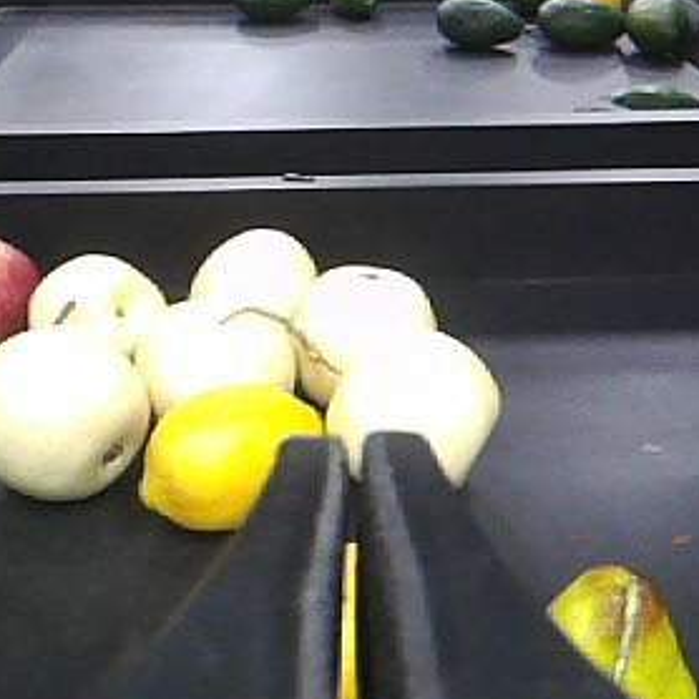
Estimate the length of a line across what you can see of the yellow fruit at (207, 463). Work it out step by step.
Real size ~ 7.7 cm
Edge pixels: (164, 514), (274, 386)
Apparent size = sqrt((274 - 164)**2 + (514 - 386)**2) = 169 px
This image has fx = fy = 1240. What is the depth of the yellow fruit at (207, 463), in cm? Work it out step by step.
Distance from the camera = focal length * real size / apparent size = 1240 * 7.7 / 169 = 56.5 cm
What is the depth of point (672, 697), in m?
0.416
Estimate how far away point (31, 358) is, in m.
0.596
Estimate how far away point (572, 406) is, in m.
0.691
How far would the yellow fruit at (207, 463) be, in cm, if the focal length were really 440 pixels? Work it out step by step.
Distance from the camera = focal length * real size / apparent size = 440 * 7.7 / 169 = 20.0 cm
